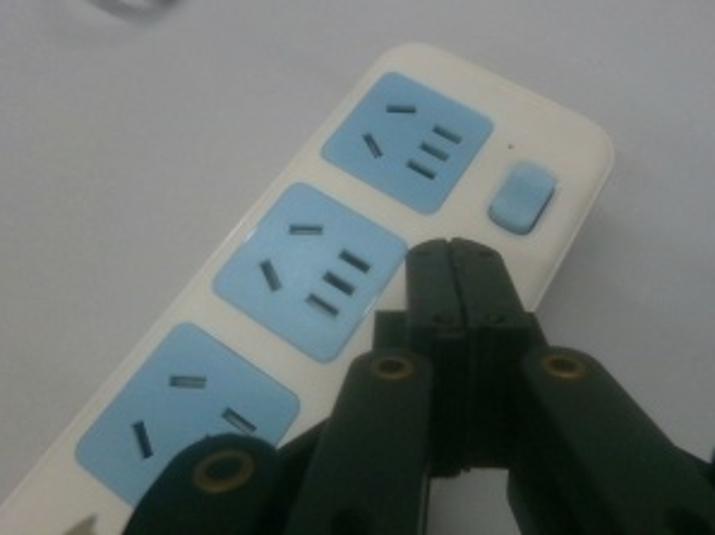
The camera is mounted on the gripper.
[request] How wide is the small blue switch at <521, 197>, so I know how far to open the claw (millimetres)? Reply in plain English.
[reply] The width across the small blue switch at <521, 197> works out to 11 millimetres.
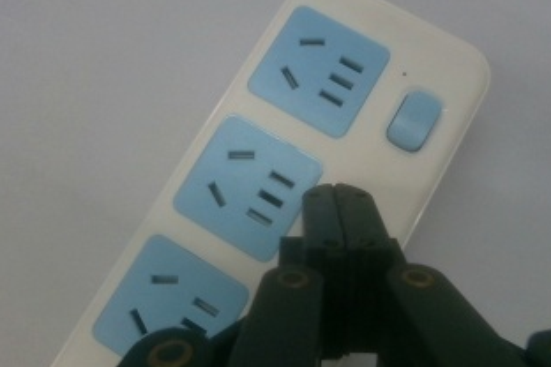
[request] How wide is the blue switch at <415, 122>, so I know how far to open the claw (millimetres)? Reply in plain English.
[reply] The width across the blue switch at <415, 122> works out to 11 millimetres.
